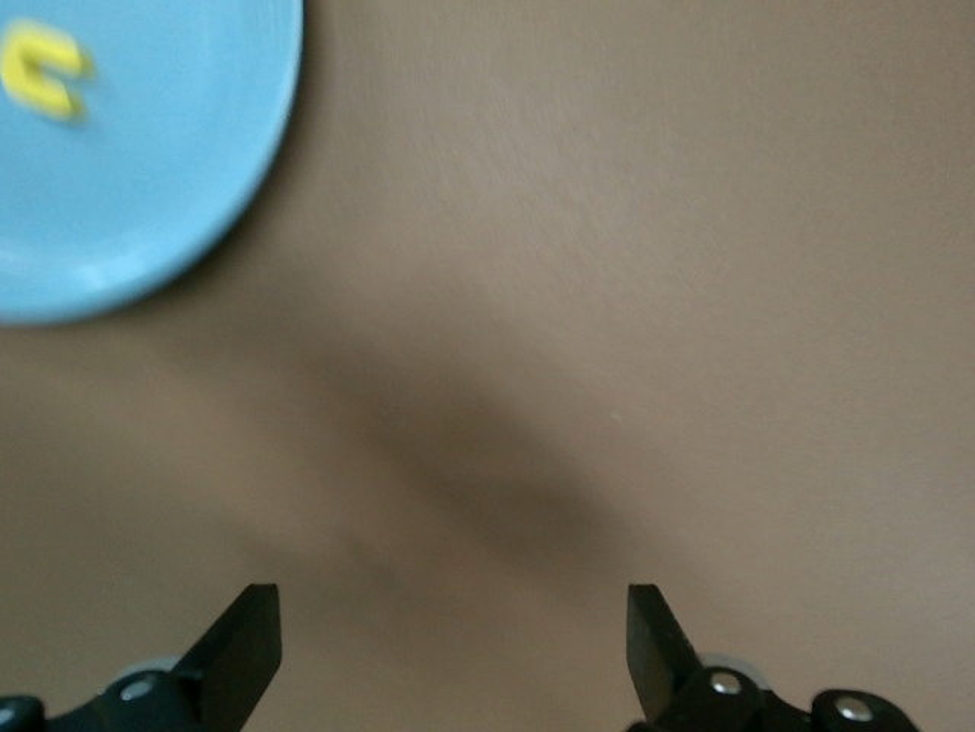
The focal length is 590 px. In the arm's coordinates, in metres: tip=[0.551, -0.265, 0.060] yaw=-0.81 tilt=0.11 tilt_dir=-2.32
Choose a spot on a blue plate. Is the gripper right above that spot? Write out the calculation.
Blue plate: at (116, 194)
Going straight down, the gripper lands at: (464, 496)
Gap right in the image ≈ -0.117 m
Gap up in the image ≈ 0.116 m
Image right, in the arm's axes = (cos(yaw), sin(yaw)) = (cos(-0.81), sin(-0.81)) = (0.689, -0.724)
Image up, in the arm's axes = (-sin(yaw), cos(yaw)) = (0.724, 0.689)
Move = gap right * image right + gap up * image up = -0.117 * (0.689, -0.724) + 0.116 * (0.724, 0.689) = (0.003, 0.165) m
New position = tip + move = (0.551, -0.265) + (0.003, 0.165) = (0.554, -0.100) m
Distance to move = sqrt(0.003^2 + 0.165^2) = 0.165 m
Lined up (within 0.02 m)? 0.165 >= 0.02, so no
